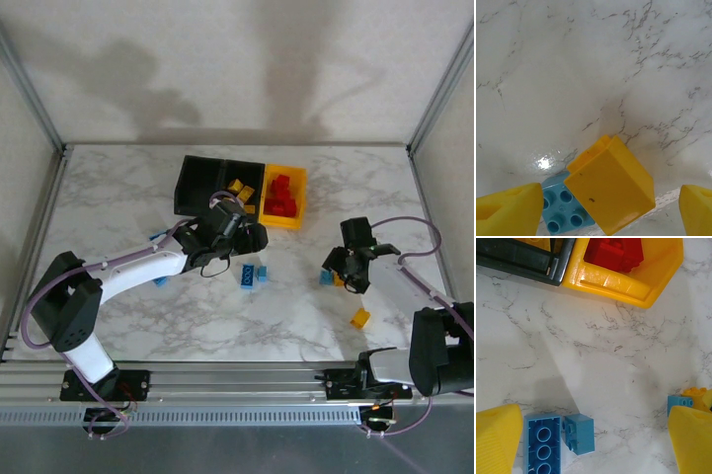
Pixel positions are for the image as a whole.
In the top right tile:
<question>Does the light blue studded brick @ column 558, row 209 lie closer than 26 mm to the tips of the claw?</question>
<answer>no</answer>
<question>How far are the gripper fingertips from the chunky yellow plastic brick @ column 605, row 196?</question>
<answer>0.006 m</answer>
